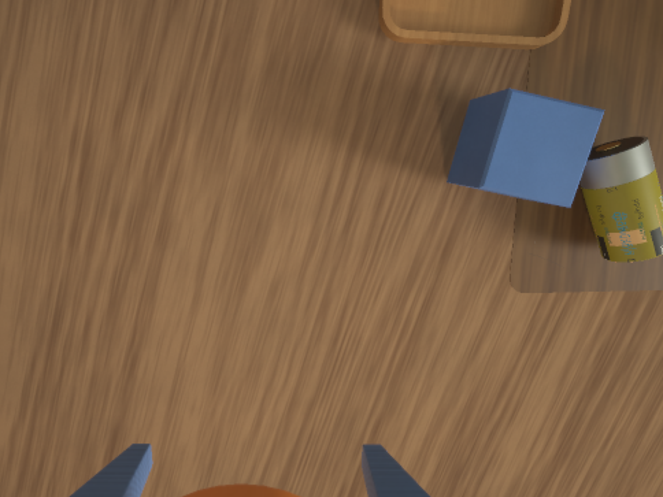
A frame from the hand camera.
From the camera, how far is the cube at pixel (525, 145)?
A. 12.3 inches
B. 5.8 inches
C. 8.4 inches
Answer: C
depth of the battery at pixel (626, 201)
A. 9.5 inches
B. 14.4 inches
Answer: A
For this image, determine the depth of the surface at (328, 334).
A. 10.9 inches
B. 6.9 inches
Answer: A
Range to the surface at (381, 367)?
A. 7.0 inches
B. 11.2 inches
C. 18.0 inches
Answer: B
